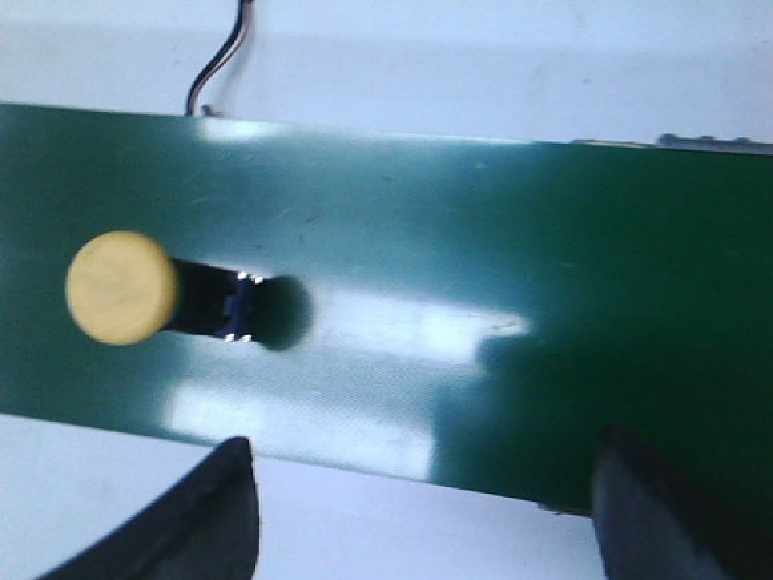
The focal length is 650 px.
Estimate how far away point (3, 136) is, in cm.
30.5
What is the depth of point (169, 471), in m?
0.359
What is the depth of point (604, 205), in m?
0.263
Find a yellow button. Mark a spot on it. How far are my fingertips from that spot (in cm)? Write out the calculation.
Where the fingertips would meet: at (434, 482), depth ≈ 11.7 cm
Yellow button: at (123, 286), depth ≈ 16.6 cm
Ahead = object depth − fingertip depth = 16.6 − 11.7 = 4.9 cm
Right of the fingertips ≈ -7.9 cm
Down from the fingertips ≈ -3.7 cm
Distance = √(ahead² + right² + down²) = √(4.9² + (-7.9)² + (-3.7)²) = 10.0 cm
